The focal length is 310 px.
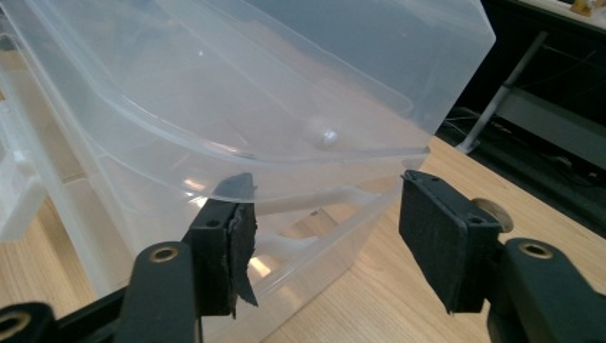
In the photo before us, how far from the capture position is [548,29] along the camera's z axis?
79.3 centimetres

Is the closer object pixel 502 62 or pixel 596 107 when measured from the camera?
pixel 596 107

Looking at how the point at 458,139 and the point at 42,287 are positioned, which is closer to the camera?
the point at 42,287

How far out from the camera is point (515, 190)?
1.252 ft

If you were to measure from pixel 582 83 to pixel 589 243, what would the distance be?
56.52 inches

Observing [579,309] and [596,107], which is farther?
[596,107]

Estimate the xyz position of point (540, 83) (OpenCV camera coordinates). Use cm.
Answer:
(111.5, -41.0, 144.1)

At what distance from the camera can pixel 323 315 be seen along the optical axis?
22.7 cm

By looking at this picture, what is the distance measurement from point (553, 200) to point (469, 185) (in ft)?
4.717

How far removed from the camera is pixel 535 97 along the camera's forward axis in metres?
1.337

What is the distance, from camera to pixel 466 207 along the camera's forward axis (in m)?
0.076

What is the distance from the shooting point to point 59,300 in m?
0.202

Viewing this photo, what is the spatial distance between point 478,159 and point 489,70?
517 mm

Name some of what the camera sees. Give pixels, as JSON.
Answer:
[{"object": "box", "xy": [215, 86]}]

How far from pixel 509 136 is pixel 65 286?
2108mm

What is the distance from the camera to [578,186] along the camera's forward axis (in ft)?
5.050

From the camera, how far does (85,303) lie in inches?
8.04

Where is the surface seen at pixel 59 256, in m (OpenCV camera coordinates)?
(-0.176, 0.062, 0.224)
